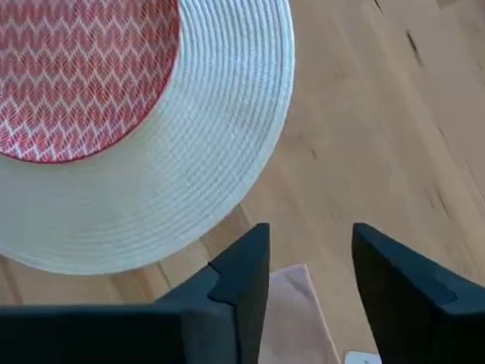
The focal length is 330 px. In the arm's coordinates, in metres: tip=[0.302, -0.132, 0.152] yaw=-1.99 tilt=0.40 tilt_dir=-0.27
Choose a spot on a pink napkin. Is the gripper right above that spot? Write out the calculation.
Pink napkin: pixel (297, 342)
Spot straight below the gripper: (310, 213)
Offset right in the image ≈ -0.010 m
Offset up in the image ≈ -0.107 m
Image right, in the arm's axes = (cos(yaw), sin(yaw)) = (cos(-1.99), sin(-1.99)) = (-0.407, -0.913)
Image up, in the arm's axes = (-sin(yaw), cos(yaw)) = (0.913, -0.407)
Move = offset right * image right + offset up * image up = -0.010 * (-0.407, -0.913) + (-0.107) * (0.913, -0.407) = (-0.094, 0.053) m
Goal = tip + move = (0.302, -0.132) + (-0.094, 0.053) = (0.208, -0.079) m
Distance to move = sqrt((-0.094)^2 + 0.053^2) = 0.108 m
Lined up (within 0.02 m)? 0.108 >= 0.02, so no
